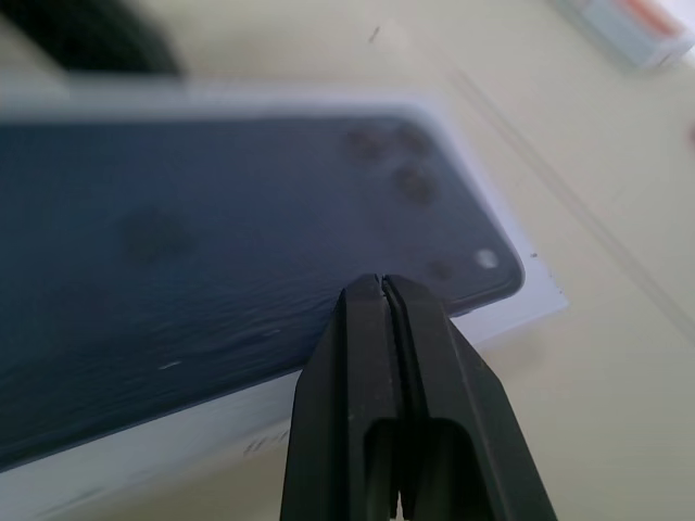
From the camera's point of view, is the spot at pixel (118, 479) more than 5 centimetres away?
[A] Yes [B] No
A
the depth at the spot at pixel (131, 334)?
[A] 4.6 centimetres [B] 2.5 centimetres [C] 15.7 centimetres [D] 8.5 centimetres
D
Now find how far the spot at pixel (131, 334) is from the spot at pixel (386, 351).
[A] 3.2 centimetres [B] 5.2 centimetres
B
